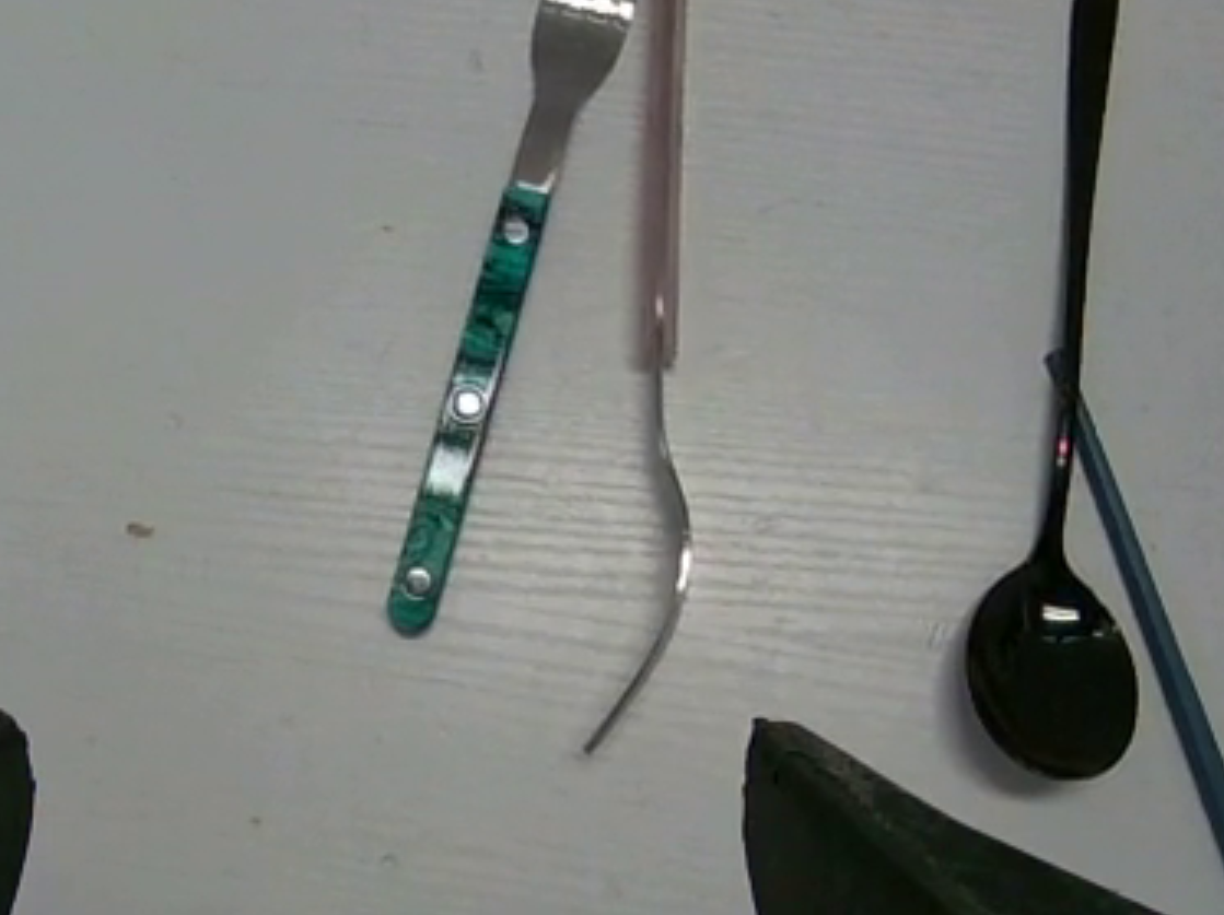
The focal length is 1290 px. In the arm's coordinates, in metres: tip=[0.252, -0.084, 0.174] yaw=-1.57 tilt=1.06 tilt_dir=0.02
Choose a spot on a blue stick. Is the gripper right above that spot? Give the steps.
Blue stick: pixel (1209, 765)
Going straight down, the gripper lands at: (432, 791)
Error right in the image ≈ 0.182 m
Error up in the image ≈ 0.006 m
Image right, in the arm's axes = (cos(yaw), sin(yaw)) = (cos(-1.57), sin(-1.57)) = (0.001, -1.000)
Image up, in the arm's axes = (-sin(yaw), cos(yaw)) = (1.000, 0.001)
Move = error right × image right + error up × image up = 0.182 × (0.001, -1.000) + 0.006 × (1.000, 0.001) = (0.006, -0.182) m
Target = tip + move = (0.252, -0.084) + (0.006, -0.182) = (0.258, -0.266) m
Length of the move = √(0.006² + (-0.182)²) = 0.182 m
Lined up (within 0.02 m)? 0.182 ≥ 0.02, so no
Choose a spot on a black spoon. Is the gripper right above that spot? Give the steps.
Black spoon: pixel (1048, 654)
Going straight down, the gripper lands at: (432, 791)
Error right in the image ≈ 0.141 m
Error up in the image ≈ 0.031 m
Image right, in the arm's axes = (cos(yaw), sin(yaw)) = (cos(-1.57), sin(-1.57)) = (0.001, -1.000)
Image up, in the arm's axes = (-sin(yaw), cos(yaw)) = (1.000, 0.001)
Move = error right × image right + error up × image up = 0.141 × (0.001, -1.000) + 0.031 × (1.000, 0.001) = (0.031, -0.141) m
Target = tip + move = (0.252, -0.084) + (0.031, -0.141) = (0.283, -0.225) m
Length of the move = √(0.031² + (-0.141)²) = 0.144 m
Lined up (within 0.02 m)? 0.144 ≥ 0.02, so no
